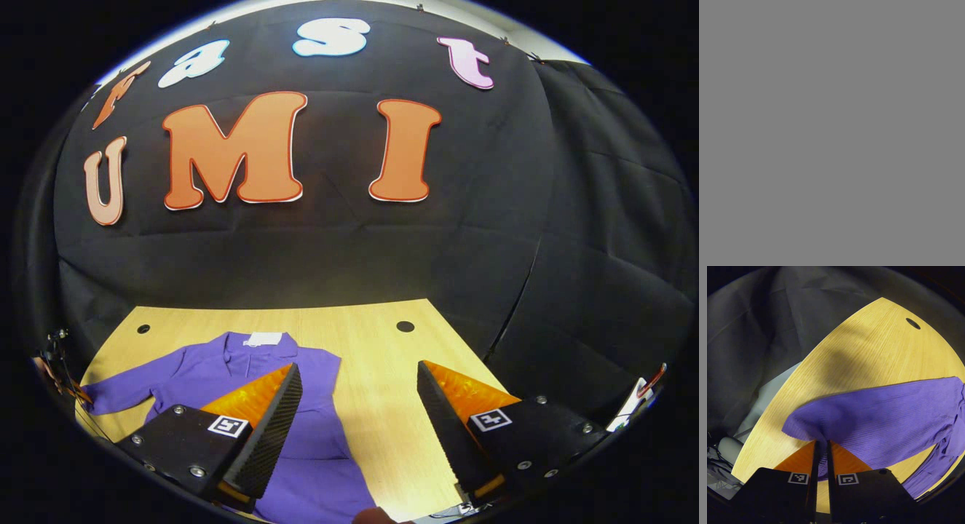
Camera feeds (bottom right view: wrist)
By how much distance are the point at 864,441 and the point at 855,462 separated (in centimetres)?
7.0

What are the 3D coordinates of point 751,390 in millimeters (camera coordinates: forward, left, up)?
(662, 603, 44)

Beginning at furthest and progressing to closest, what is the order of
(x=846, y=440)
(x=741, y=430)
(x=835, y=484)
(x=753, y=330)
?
(x=741, y=430) > (x=753, y=330) > (x=846, y=440) > (x=835, y=484)

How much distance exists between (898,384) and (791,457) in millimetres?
200

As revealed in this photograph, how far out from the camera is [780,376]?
91.1cm

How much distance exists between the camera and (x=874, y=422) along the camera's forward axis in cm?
16.6

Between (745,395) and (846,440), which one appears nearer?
(846,440)

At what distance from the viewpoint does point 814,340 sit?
63.2cm

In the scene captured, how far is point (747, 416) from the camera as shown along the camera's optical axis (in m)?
0.821

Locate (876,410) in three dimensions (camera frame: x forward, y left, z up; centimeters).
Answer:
(17.0, -6.4, -2.7)

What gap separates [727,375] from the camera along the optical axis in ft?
1.203

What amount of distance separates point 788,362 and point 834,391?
0.788 m

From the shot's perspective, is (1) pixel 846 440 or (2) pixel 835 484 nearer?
(2) pixel 835 484

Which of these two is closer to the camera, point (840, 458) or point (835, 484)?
point (835, 484)

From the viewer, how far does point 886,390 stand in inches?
6.85

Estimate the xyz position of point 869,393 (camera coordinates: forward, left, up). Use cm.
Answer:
(16.8, -5.1, 0.3)

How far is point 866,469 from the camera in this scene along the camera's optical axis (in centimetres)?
7.7

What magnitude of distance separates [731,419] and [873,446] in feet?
3.123

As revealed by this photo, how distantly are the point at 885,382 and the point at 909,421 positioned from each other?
9.3 cm

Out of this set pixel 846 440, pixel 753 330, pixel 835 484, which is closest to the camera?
pixel 835 484

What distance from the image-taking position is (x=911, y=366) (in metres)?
0.199

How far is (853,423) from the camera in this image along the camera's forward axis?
6.33 inches

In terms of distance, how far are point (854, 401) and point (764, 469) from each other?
0.144 meters
